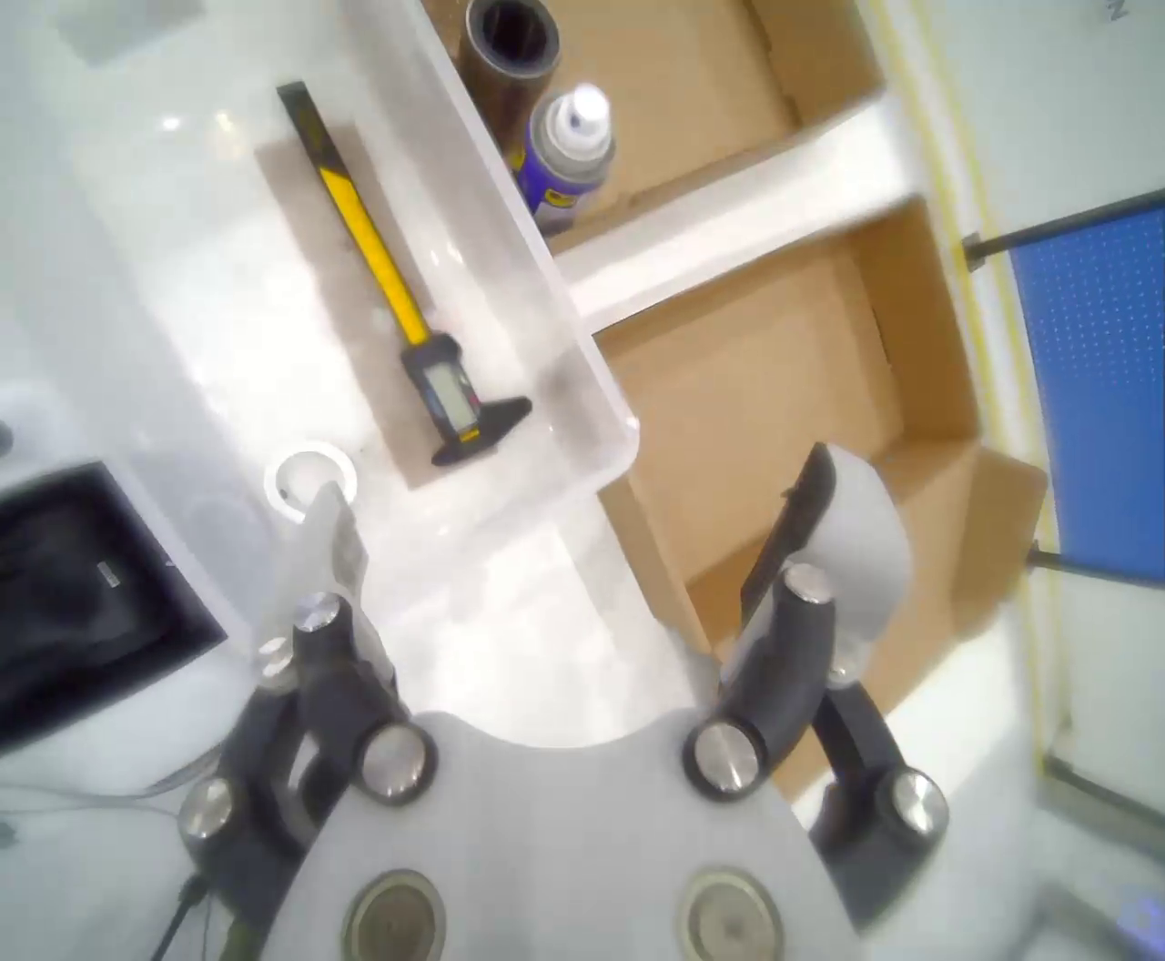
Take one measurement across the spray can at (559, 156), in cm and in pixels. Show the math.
Physical size ~ 4.0 cm
Edges: (524, 142), (607, 175)
Size in the image = sqrt((607 - 524)**2 + (175 - 142)**2) = 89 px
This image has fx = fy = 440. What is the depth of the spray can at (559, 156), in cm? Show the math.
Distance = focal length * physical size / size in the image = 440 * 4.0 / 89 = 19.8 cm
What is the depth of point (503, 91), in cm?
22.0
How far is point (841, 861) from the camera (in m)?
0.059
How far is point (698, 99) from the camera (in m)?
0.316
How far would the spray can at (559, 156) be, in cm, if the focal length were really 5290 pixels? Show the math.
Distance = focal length * physical size / size in the image = 5290 * 4.0 / 89 = 237.8 cm
